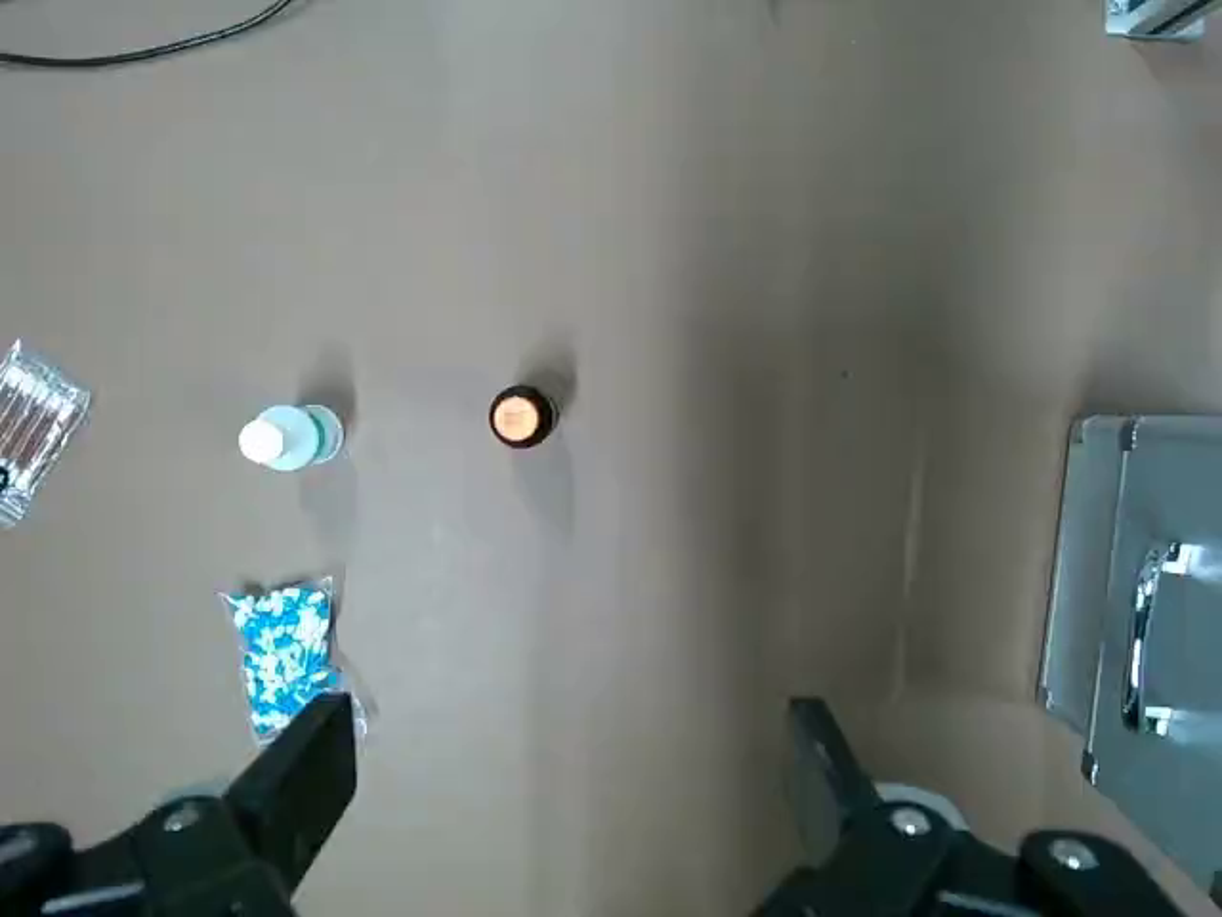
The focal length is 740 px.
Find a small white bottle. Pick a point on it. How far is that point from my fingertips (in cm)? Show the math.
Where the fingertips would meet: pixel (575, 709), depth ≈ 15.6 cm
Small white bottle: pixel (291, 438), depth ≈ 50.4 cm
Ahead = object depth − fingertip depth = 50.4 − 15.6 = 34.8 cm
Right of the fingertips ≈ -21.2 cm
Down from the fingertips ≈ -7.2 cm
Total distance = √(ahead² + right² + down²) = √(34.8² + (-21.2)² + (-7.2)²) = 41.4 cm
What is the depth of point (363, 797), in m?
0.61
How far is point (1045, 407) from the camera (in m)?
0.60
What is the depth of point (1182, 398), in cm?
60.4
